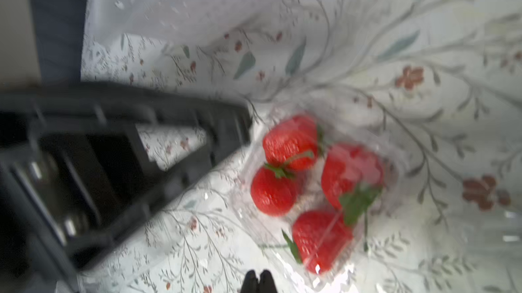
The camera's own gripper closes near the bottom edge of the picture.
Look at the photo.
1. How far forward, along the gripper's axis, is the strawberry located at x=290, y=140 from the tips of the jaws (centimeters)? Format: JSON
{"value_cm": 8.8}
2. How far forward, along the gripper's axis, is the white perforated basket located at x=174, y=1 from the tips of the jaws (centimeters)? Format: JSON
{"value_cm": 14.1}
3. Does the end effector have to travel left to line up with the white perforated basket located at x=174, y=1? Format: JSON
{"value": true}
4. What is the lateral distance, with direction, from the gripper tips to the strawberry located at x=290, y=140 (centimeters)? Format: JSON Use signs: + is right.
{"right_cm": 2.0}
